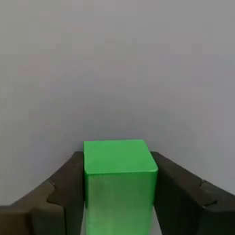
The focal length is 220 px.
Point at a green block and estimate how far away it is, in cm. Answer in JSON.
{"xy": [120, 174], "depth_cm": 8.7}
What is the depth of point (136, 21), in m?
0.112
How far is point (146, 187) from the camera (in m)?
0.091
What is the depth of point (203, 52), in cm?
11.5
